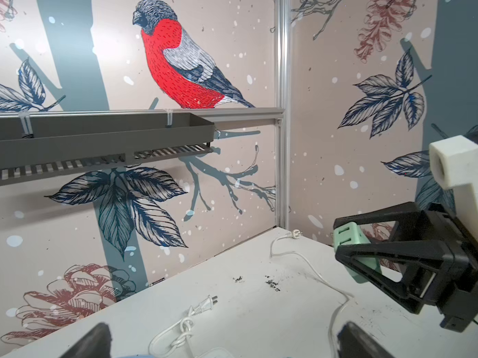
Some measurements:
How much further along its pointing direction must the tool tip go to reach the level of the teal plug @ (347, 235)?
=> 5.4 inches
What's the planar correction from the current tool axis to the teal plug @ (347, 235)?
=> 5.2 inches right and 2.0 inches down
